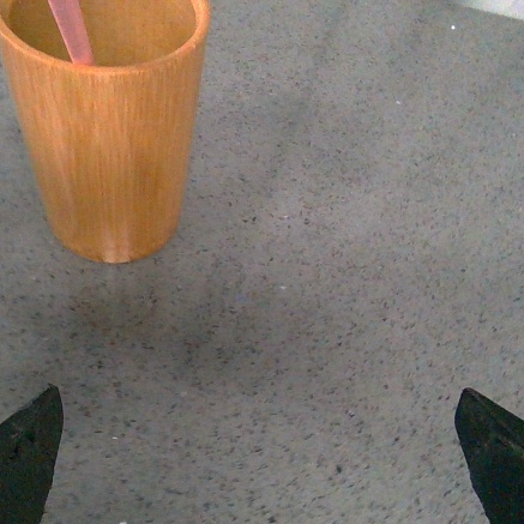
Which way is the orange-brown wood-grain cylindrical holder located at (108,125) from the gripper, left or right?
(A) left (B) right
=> A
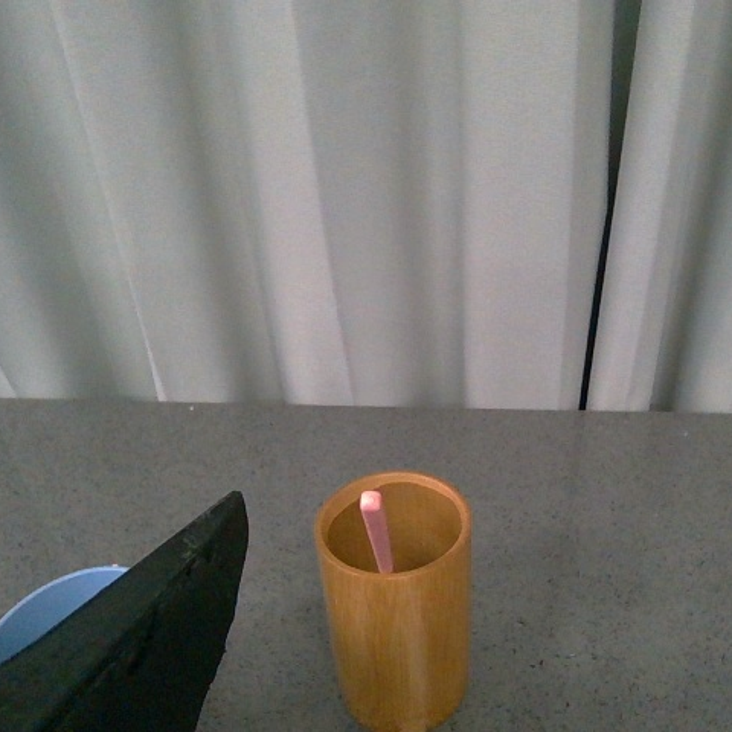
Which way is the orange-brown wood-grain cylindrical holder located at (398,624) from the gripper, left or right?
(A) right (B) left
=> B
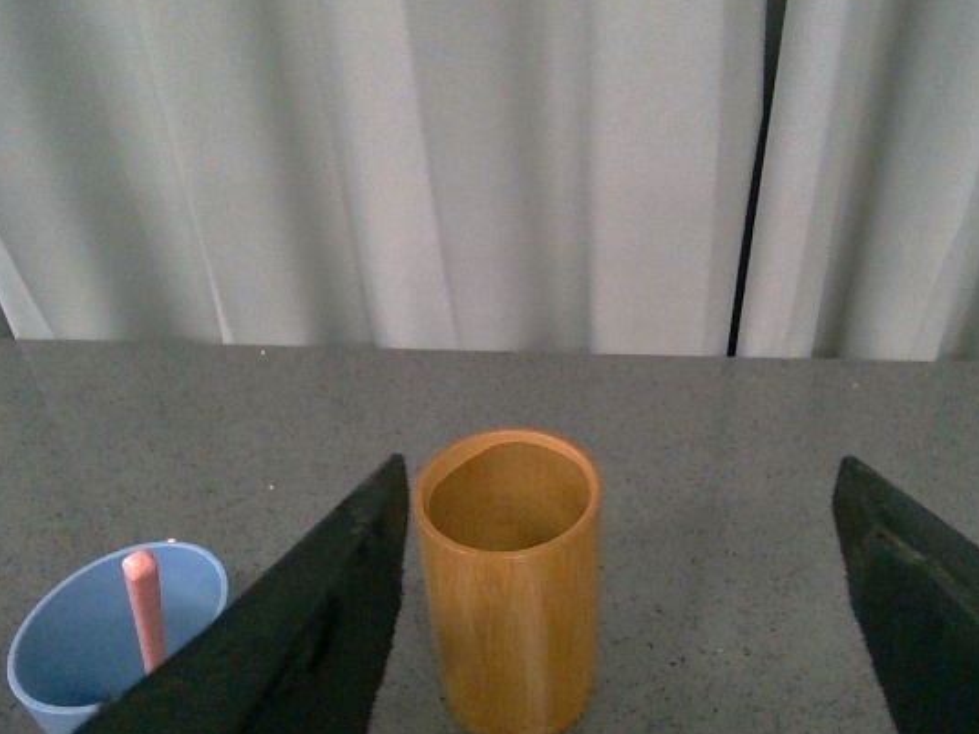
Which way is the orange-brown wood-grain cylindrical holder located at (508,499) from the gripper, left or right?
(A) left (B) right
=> A
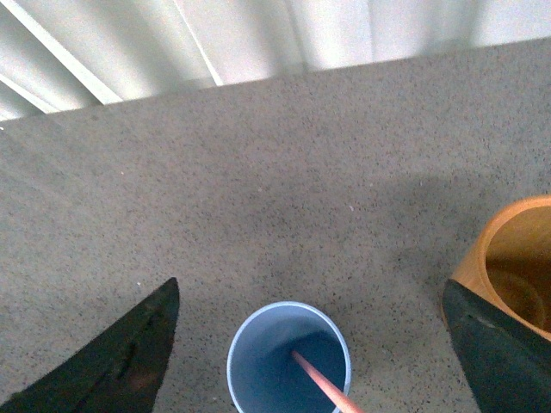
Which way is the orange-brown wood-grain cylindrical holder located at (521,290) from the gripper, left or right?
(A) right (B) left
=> A
